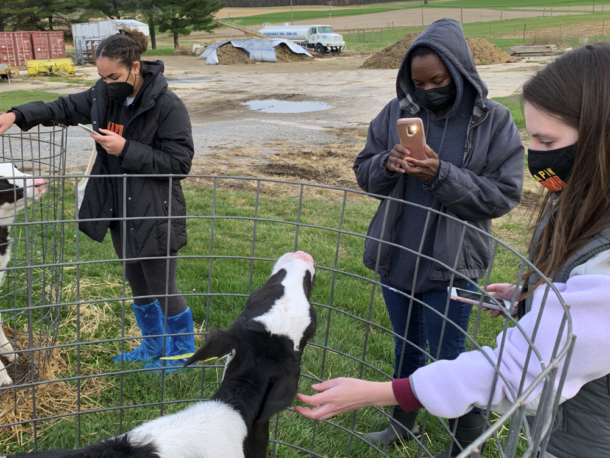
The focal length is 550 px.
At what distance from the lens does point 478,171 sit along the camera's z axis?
2.89 metres

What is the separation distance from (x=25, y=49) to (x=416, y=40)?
3365cm

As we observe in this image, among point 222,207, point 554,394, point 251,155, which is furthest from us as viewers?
point 251,155

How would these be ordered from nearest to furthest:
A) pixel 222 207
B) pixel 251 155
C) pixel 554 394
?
1. pixel 554 394
2. pixel 222 207
3. pixel 251 155

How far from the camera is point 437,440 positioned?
327 centimetres

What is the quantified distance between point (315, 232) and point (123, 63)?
350cm

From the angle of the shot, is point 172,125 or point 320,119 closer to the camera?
point 172,125

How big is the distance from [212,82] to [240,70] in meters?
6.54

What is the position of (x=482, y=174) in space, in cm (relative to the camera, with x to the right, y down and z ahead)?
(92, -28, 292)

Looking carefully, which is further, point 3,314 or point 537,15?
point 537,15

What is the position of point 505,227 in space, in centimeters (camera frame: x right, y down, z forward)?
(243, -2, 688)

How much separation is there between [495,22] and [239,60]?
3975 centimetres

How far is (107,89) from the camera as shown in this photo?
354cm

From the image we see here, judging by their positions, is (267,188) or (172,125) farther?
(267,188)

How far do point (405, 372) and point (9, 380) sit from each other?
267 centimetres

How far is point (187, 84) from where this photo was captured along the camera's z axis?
73.1 feet

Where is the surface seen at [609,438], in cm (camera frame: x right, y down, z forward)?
(89, 61, 167)

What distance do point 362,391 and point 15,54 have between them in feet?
113

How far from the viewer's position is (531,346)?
1466 mm

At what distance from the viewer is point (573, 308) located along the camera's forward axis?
4.93ft

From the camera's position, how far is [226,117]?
14.7 meters

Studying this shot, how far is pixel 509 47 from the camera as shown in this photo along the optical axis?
33761 millimetres

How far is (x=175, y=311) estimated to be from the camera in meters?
3.79
